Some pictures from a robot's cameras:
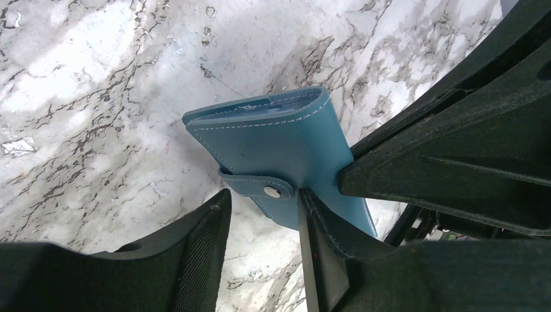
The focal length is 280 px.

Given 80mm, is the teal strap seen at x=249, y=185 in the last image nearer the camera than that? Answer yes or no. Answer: No
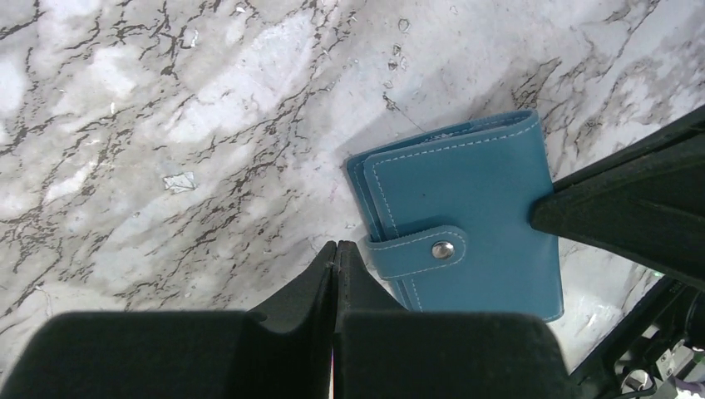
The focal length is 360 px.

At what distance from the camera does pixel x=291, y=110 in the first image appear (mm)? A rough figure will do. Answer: 107
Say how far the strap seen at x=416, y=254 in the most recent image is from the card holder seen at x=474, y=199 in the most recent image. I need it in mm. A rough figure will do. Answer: 35
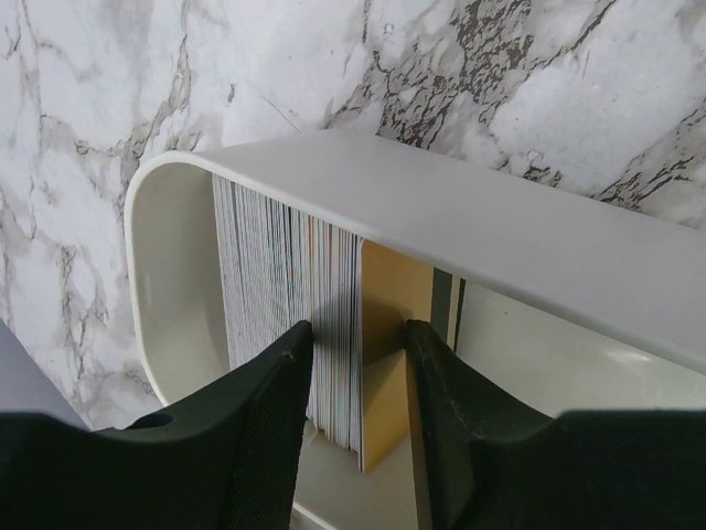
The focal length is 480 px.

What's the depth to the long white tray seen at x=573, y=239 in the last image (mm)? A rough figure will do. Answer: 112
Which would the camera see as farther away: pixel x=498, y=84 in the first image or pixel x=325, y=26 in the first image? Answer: pixel x=325, y=26 in the first image
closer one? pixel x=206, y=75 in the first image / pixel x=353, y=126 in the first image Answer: pixel x=206, y=75 in the first image
